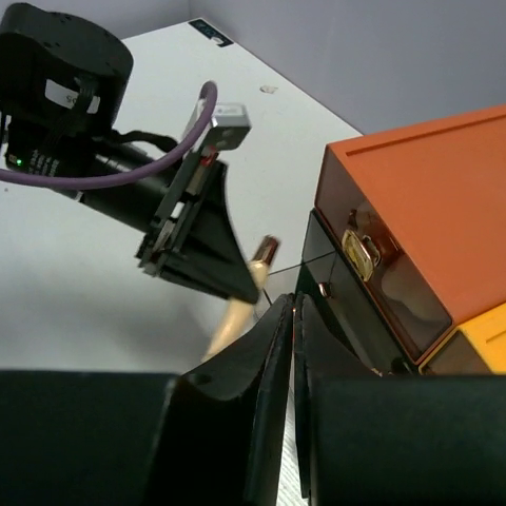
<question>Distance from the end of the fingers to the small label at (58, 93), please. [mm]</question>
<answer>Approximately 214 millimetres.</answer>
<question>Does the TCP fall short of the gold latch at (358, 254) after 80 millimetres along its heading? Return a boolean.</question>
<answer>True</answer>
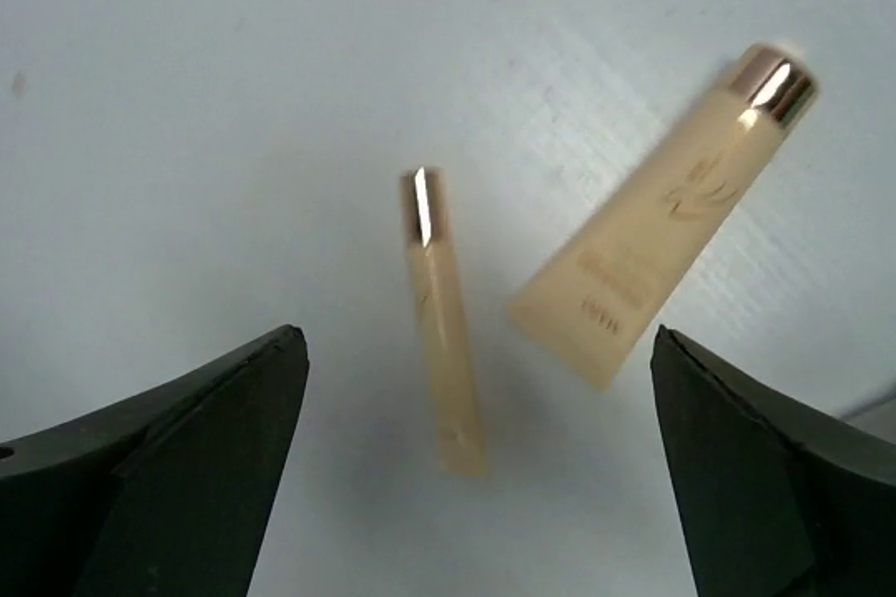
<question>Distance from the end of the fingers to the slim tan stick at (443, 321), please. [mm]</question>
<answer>Approximately 113 millimetres.</answer>
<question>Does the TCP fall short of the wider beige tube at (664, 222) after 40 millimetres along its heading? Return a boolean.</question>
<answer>True</answer>
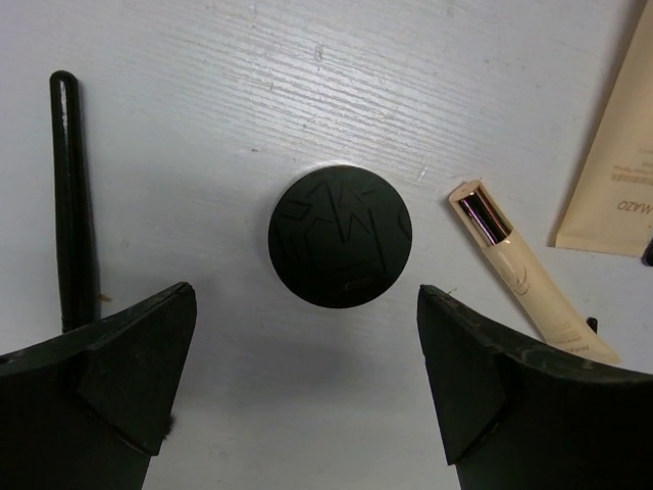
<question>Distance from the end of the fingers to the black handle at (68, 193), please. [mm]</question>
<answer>Approximately 114 millimetres.</answer>
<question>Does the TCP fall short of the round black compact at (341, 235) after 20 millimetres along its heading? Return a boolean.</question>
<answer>True</answer>
